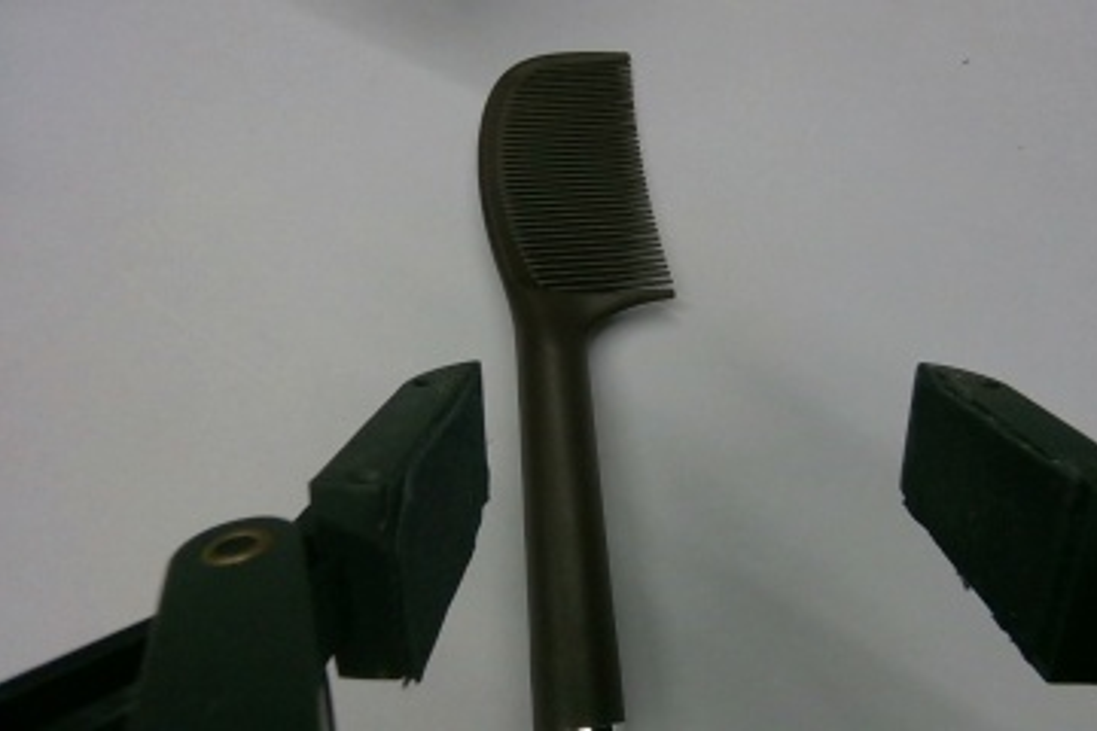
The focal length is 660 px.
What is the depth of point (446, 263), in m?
0.201
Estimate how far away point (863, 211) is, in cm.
20.8
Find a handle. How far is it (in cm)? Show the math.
Pixel: (571, 598)
Opposite edges: (524, 530), (600, 524)
Size in the image = sqrt((600 - 524)^2 + (530 - 524)^2) = 76 px
Real size: about 1.8 cm
Distance from the camera = focal length * real size / size in the image = 660 * 1.8 / 76 = 15.6 cm
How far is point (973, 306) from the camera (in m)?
0.194
